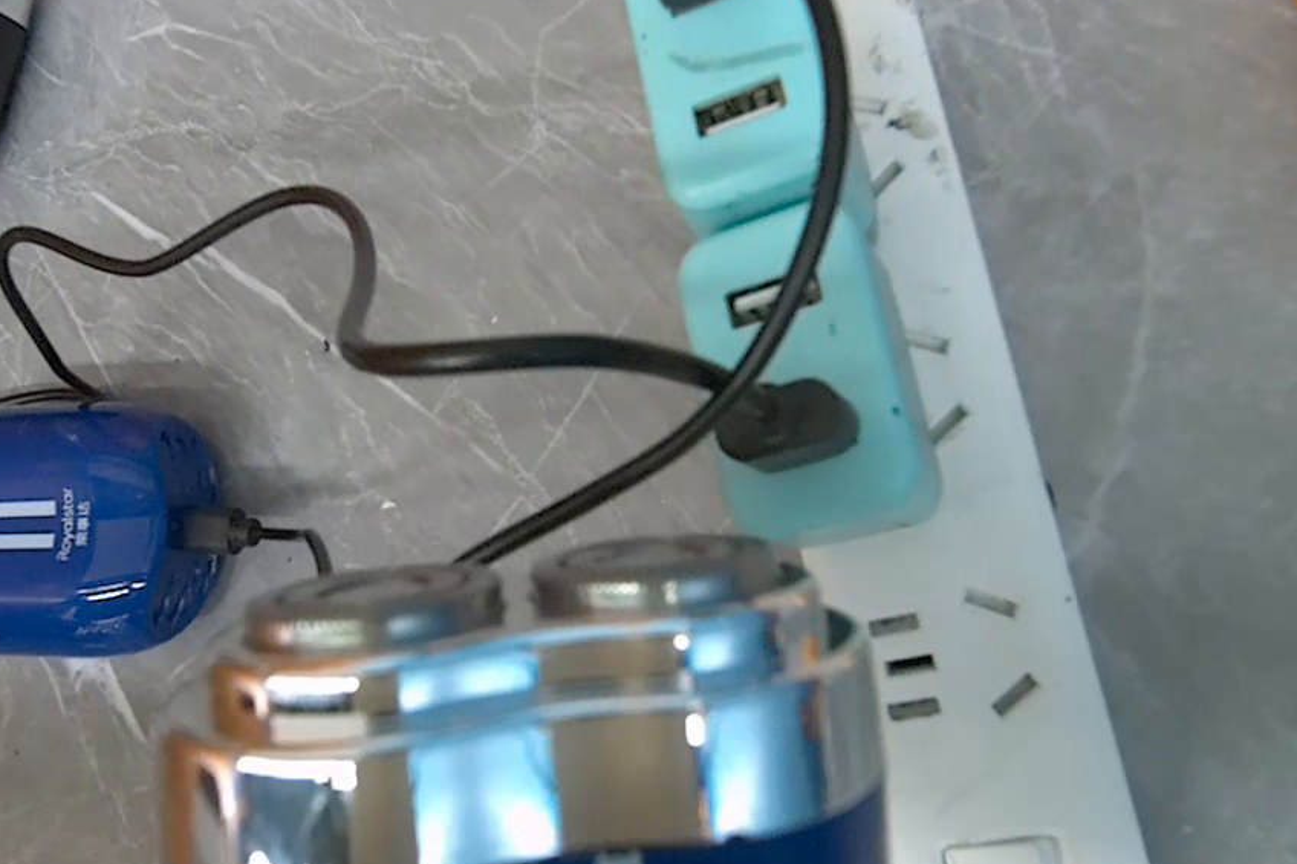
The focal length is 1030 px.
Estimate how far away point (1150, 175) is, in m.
0.186
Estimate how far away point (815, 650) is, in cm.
7.4
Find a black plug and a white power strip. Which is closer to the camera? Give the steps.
Black plug: at (796, 424), depth ≈ 12.8 cm
White power strip: at (1020, 858), depth ≈ 15.9 cm
Depths: 12.8 < 15.9
Closer: black plug
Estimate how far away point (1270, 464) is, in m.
0.174
